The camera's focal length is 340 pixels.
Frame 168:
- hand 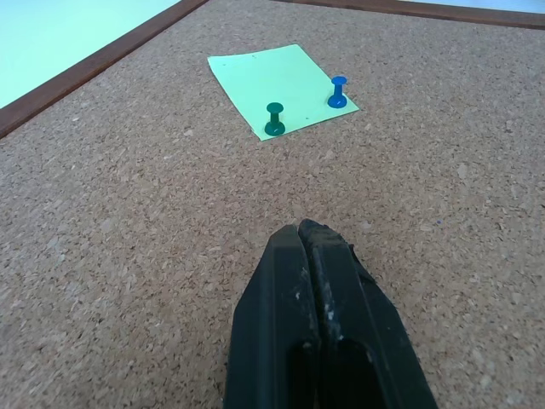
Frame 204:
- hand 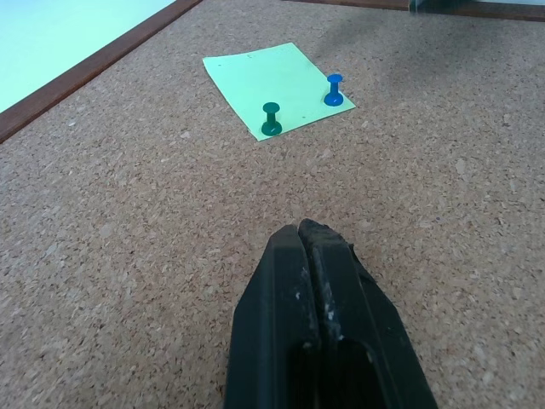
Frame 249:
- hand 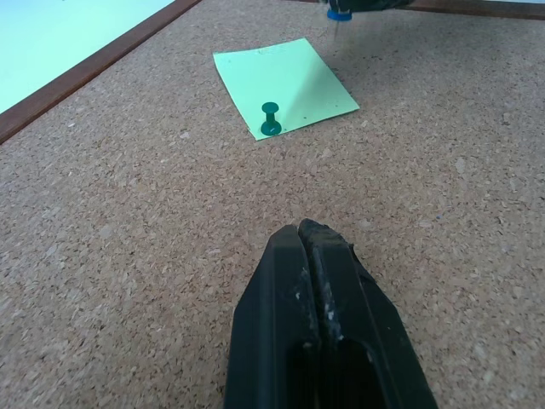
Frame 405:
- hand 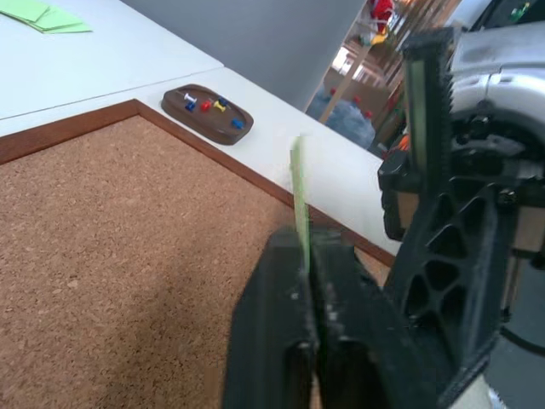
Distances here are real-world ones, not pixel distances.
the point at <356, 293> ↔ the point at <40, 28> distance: 440 mm
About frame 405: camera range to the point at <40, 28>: 349 mm
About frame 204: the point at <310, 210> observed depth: 116 mm
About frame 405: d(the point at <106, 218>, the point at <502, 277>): 181 mm
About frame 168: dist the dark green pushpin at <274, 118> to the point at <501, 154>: 92 mm
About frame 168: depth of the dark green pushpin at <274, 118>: 141 mm
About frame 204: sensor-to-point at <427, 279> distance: 97 mm
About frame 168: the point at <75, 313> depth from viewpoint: 96 mm
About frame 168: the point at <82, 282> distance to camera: 103 mm
